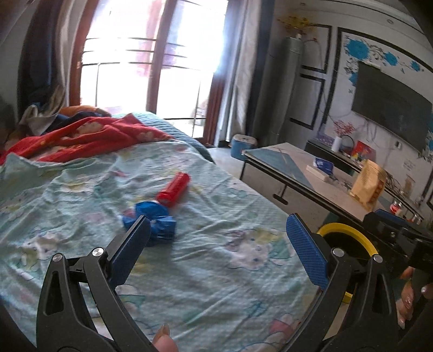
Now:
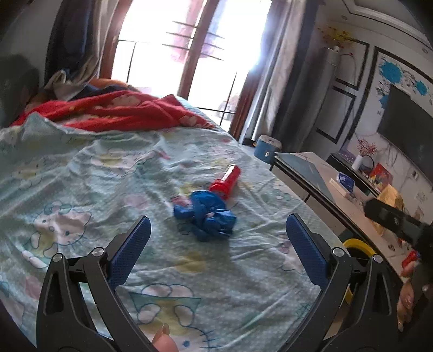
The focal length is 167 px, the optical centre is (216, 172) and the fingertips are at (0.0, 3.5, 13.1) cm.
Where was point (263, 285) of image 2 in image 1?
[205, 284]
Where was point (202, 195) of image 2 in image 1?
[144, 205]
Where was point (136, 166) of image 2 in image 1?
[94, 188]
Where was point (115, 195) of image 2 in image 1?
[79, 215]
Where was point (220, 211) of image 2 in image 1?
[161, 217]
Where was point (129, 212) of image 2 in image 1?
[89, 227]
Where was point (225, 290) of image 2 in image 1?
[167, 289]
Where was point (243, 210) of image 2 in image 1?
[189, 214]
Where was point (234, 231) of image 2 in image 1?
[178, 234]
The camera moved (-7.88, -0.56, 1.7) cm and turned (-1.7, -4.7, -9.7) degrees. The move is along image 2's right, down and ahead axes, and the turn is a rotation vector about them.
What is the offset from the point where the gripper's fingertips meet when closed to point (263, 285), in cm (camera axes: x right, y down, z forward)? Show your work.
In image 1: (205, 284)
Lens distortion: too large to triangulate
Depth: about 16.4 cm
Right of the camera: about 5.7 cm
Down from the camera: about 13.8 cm
Offset = (right, down, depth) - fingertips = (5.7, 13.8, 16.4) - (0.0, 3.5, 13.1) = (5.7, 10.3, 3.3) cm
If I closed now, would that point be between the fingertips? no
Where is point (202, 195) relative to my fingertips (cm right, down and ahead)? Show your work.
In image 1: (144, 205)
Lens distortion: too large to triangulate
Depth: about 23.5 cm
Right of the camera = (x - centre x) * depth / focal length = (202 - 216) * 23.5 / 167 = -2.0 cm
Down from the camera = (y - centre y) * depth / focal length = (195 - 172) * 23.5 / 167 = 3.2 cm
Offset = (right, down, depth) - fingertips = (-2.0, 3.2, 23.5) - (0.0, 3.5, 13.1) = (-2.0, -0.3, 10.4) cm
If I closed now, would that point be between the fingertips? no
